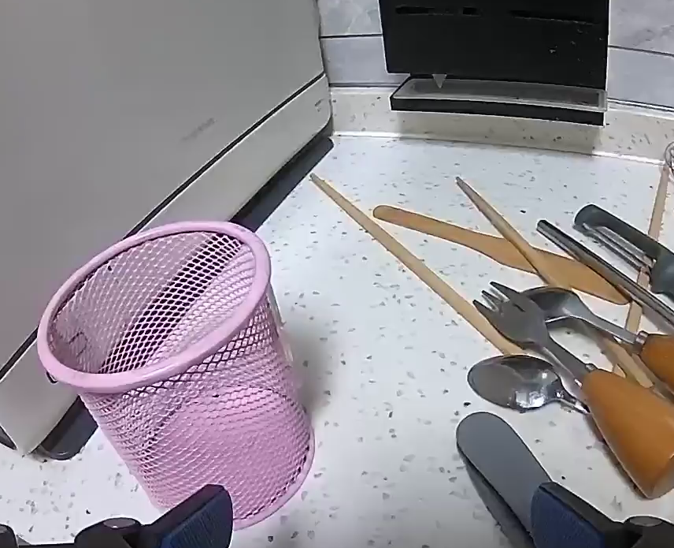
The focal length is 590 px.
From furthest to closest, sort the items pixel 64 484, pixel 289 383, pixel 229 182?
pixel 229 182, pixel 64 484, pixel 289 383

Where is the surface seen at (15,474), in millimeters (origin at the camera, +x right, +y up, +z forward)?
(-172, -99, 263)

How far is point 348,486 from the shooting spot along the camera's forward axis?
0.23 m

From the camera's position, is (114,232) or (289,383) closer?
(289,383)

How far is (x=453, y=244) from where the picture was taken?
35.6 centimetres

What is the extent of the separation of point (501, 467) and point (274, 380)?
0.09 m

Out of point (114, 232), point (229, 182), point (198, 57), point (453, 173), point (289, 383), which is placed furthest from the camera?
point (453, 173)

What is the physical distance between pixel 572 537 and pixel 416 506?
0.396 feet

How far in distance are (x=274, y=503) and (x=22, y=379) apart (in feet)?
0.43

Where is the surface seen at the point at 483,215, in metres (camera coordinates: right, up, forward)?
(0.096, 0.040, 0.380)

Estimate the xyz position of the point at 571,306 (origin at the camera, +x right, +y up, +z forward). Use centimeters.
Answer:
(11.9, -1.5, 28.2)

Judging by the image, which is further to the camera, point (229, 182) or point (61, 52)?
point (229, 182)

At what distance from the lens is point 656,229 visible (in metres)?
0.34

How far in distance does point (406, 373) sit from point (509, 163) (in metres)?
0.23

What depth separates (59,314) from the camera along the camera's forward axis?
0.20 meters

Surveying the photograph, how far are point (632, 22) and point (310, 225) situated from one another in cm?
28.4

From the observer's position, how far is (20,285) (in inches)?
9.33

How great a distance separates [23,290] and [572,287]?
0.28 metres

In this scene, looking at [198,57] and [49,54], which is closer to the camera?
[49,54]

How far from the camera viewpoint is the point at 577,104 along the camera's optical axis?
1.271 feet

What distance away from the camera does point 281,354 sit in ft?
0.69

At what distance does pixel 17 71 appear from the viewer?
0.22 m

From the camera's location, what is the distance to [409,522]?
21.3 centimetres
